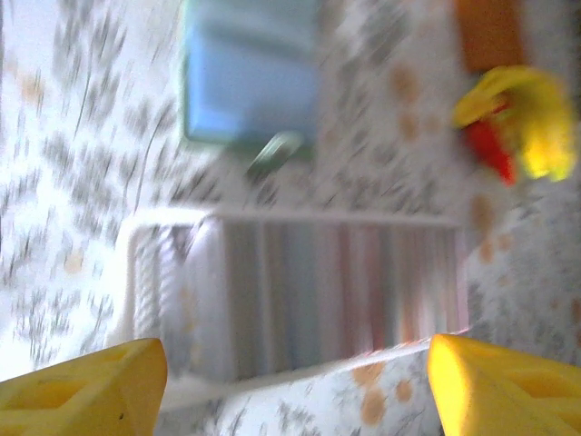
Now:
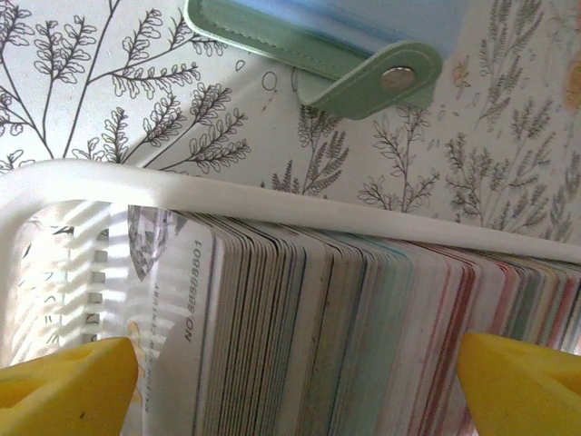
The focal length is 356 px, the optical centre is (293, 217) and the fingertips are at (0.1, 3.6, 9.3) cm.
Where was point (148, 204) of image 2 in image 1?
[185, 219]
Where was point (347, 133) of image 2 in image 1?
[275, 179]
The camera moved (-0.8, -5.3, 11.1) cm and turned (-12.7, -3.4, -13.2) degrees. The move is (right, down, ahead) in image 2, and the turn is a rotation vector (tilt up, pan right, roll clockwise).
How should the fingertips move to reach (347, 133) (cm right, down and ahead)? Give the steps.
Match in image 1: (275, 179)
Lens distortion: small
Corrected for the turn = (275, 179) rotated by (12.7, 3.4, 13.2) degrees = (315, 96)
Disparity in y = 96 - 133 = -37 px
Pixels from centre = 96 - 217 = -121 px
Depth = (focal length · move down - pixels from centre · move ahead) / disparity = (356 · (-5.3) - (-121) · 11.1) / (-37) = (-1886.8 - (-1343.1)) / (-37) = -543.7 / (-37) = 14.7 cm
Right of the camera = (x - centre x) · depth / focal length = (347 - 293) · 14.7 / 356 = 2.2 cm
Down from the camera = (y - centre y) · depth / focal length = (133 - 217) · 14.7 / 356 = -3.5 cm
From the fingertips = (right, down, depth) - fingertips = (2.2, -3.5, 14.7) - (0.1, 3.6, 9.3) = (2.1, -7.1, 5.4) cm
Between the fingers? no
